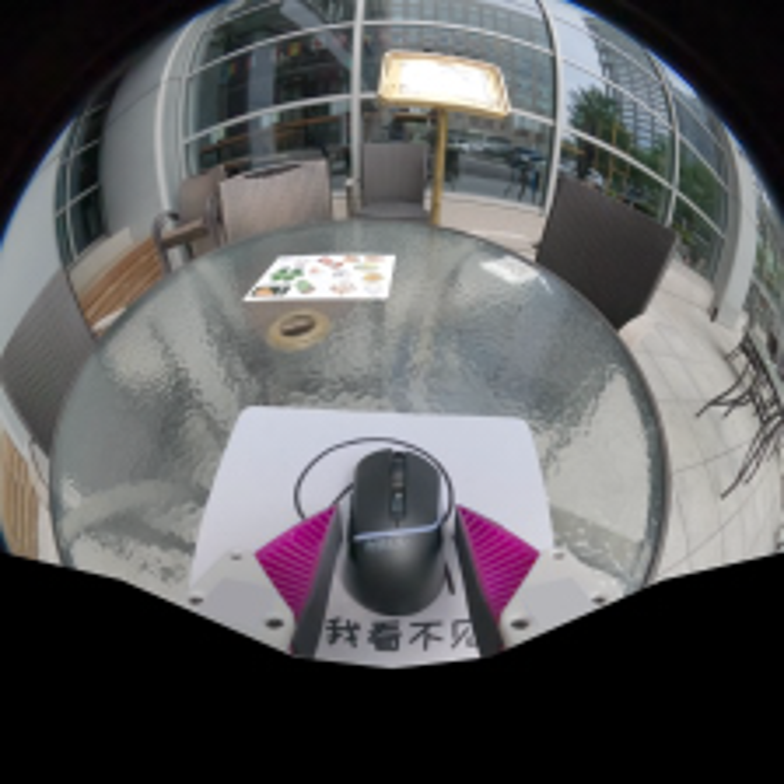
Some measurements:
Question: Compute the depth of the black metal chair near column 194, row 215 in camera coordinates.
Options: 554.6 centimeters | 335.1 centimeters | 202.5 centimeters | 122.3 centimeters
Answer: 202.5 centimeters

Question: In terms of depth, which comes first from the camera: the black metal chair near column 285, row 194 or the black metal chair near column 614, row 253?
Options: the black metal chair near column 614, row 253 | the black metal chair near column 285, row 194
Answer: the black metal chair near column 614, row 253

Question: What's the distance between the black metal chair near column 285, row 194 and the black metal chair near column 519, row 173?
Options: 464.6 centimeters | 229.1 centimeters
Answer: 229.1 centimeters

